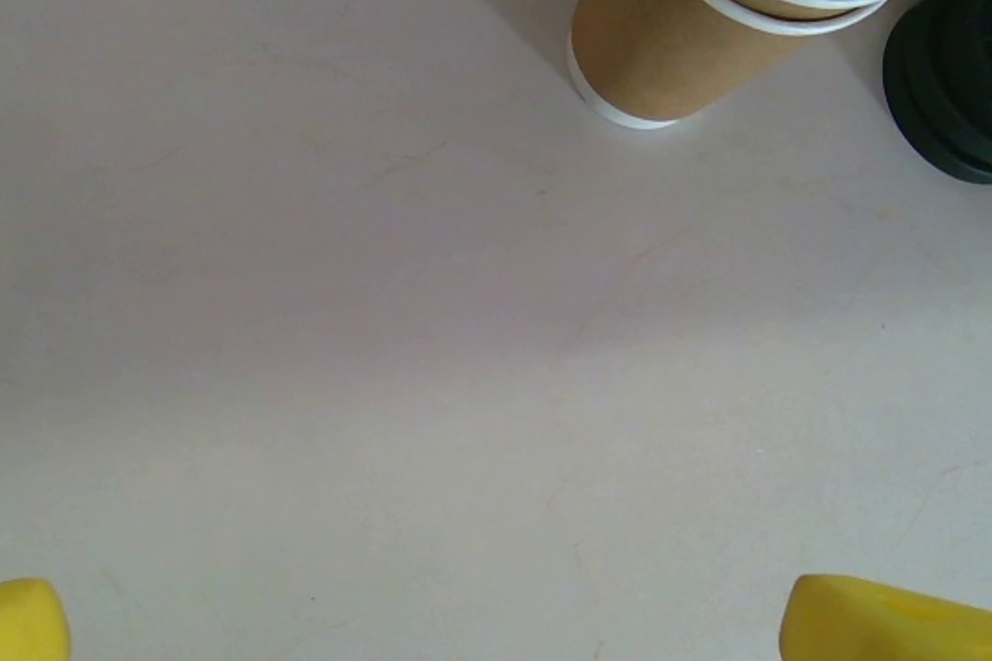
Horizontally in the image, is the tan lidless cup near (685, 40) on the left or the right of the loose black lid near (940, 77)?
left
If the camera-carrying gripper advances 0.5 meters, do the fingertips travel past the point even with the loose black lid near (940, 77)? Answer yes or no.
yes
